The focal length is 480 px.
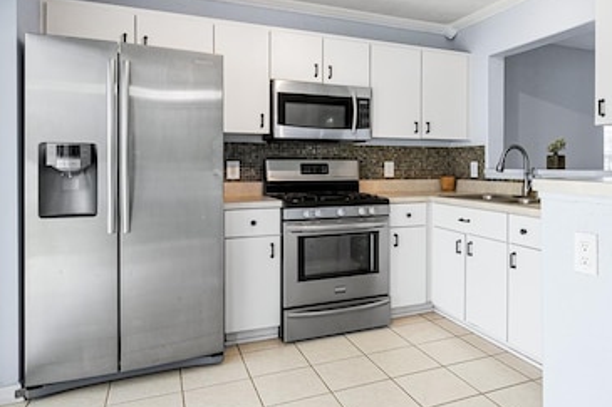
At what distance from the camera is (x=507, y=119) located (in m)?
4.65

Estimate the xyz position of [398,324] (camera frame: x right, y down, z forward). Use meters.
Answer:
(0.70, 0.87, 3.59)

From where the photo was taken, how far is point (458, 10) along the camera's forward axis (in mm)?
3877

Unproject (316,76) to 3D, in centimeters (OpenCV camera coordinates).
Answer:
(9, -98, 366)

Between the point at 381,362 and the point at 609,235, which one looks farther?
the point at 381,362

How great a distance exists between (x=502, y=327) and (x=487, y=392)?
580mm

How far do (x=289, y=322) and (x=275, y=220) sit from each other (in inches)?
26.6

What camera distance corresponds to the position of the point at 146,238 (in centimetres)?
281

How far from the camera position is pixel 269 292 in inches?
132

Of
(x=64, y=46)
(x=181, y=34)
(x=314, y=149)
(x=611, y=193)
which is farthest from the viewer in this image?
(x=314, y=149)

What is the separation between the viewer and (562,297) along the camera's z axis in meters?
1.54

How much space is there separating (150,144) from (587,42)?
4.51m

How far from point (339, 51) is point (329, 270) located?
168 centimetres

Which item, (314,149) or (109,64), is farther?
(314,149)

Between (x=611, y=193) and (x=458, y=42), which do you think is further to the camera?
(x=458, y=42)

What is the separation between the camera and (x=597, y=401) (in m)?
1.44

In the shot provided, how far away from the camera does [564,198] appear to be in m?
1.50

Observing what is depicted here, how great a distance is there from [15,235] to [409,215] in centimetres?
242

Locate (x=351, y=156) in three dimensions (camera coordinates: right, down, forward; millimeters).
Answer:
(405, -412, 4116)

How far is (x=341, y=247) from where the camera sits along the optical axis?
346 centimetres

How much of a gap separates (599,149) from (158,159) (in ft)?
16.2

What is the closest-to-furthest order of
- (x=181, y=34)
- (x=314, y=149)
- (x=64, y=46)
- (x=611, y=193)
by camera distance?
(x=611, y=193)
(x=64, y=46)
(x=181, y=34)
(x=314, y=149)

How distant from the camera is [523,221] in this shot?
8.94 ft
